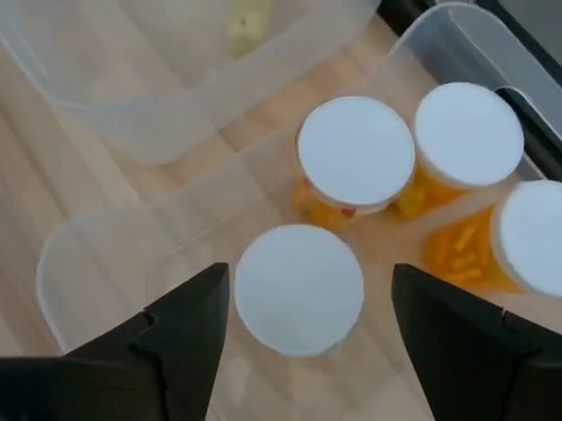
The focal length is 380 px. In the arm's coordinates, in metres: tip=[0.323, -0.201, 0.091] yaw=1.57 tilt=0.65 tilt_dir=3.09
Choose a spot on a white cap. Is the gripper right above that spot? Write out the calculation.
White cap: pixel (299, 275)
Where the gripper would land: (308, 285)
Gap right in the picture ≈ -0.004 m
Gap up in the picture ≈ 0.004 m
Picture right, in the arm's axes = (cos(yaw), sin(yaw)) = (cos(1.57), sin(1.57)) = (0.001, 1.000)
Picture up, in the arm's axes = (-sin(yaw), cos(yaw)) = (-1.000, 0.001)
Move = gap right * picture right + gap up * picture up = -0.004 * (0.001, 1.000) + 0.004 * (-1.000, 0.001) = (-0.004, -0.004) m
Goal = tip + move = (0.323, -0.201) + (-0.004, -0.004) = (0.319, -0.205) m
Distance to move = sqrt((-0.004)^2 + (-0.004)^2) = 0.006 m
Lined up (within 0.02 m)? 0.006 < 0.02, so yes
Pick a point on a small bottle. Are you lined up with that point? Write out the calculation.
Small bottle: pixel (467, 126)
Where the gripper would land: (308, 285)
Gap right in the picture ≈ 0.064 m
Gap up in the picture ≈ 0.063 m
Picture right, in the arm's axes = (cos(yaw), sin(yaw)) = (cos(1.57), sin(1.57)) = (0.001, 1.000)
Picture up, in the arm's axes = (-sin(yaw), cos(yaw)) = (-1.000, 0.001)
Move = gap right * picture right + gap up * picture up = 0.064 * (0.001, 1.000) + 0.063 * (-1.000, 0.001) = (-0.063, 0.064) m
Goal = tip + move = (0.323, -0.201) + (-0.063, 0.064) = (0.260, -0.137) m
Distance to move = sqrt((-0.063)^2 + 0.064^2) = 0.090 m
Lined up (within 0.02 m)? 0.090 >= 0.02, so no
